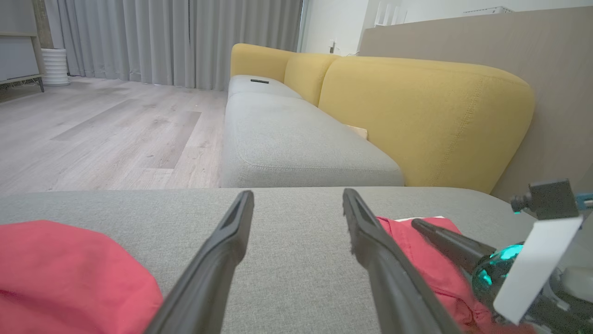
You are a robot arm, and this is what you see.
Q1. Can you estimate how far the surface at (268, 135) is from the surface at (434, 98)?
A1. 53.5 centimeters

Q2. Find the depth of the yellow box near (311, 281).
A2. not in view

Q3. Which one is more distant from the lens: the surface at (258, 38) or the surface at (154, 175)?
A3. the surface at (258, 38)

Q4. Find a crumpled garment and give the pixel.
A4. (69, 274)

